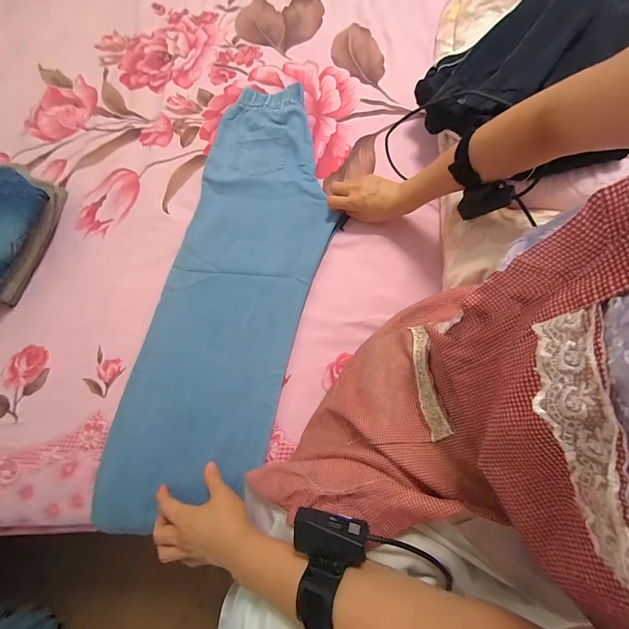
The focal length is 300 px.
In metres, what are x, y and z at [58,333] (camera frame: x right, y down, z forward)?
(-0.458, 0.034, 0.538)

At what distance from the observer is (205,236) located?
60.6 centimetres

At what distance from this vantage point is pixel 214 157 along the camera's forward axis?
657mm

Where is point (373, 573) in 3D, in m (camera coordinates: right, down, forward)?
(0.054, 0.239, 0.278)

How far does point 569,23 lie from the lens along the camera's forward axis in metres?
0.473

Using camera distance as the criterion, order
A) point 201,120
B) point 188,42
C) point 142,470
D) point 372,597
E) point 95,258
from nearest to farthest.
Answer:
point 372,597, point 142,470, point 95,258, point 201,120, point 188,42

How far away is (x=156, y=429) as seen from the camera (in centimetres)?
46.5

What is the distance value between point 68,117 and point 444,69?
0.864 metres

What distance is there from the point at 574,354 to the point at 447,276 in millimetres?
337

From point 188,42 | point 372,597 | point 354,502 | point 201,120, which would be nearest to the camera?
point 372,597

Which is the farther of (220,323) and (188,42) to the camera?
(188,42)

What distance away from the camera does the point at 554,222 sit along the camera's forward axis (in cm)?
30.2

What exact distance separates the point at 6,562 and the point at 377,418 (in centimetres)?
113.4

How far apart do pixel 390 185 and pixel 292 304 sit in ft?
0.885

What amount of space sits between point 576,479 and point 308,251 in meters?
0.476

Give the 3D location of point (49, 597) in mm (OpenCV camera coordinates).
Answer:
(-709, 756, 806)

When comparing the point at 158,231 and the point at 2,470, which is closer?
the point at 2,470

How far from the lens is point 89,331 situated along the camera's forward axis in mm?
541

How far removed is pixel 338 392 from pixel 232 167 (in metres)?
0.530

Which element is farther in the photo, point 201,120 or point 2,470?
point 201,120

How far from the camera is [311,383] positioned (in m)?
0.495

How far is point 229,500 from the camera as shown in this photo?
384mm

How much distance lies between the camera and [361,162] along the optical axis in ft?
2.124
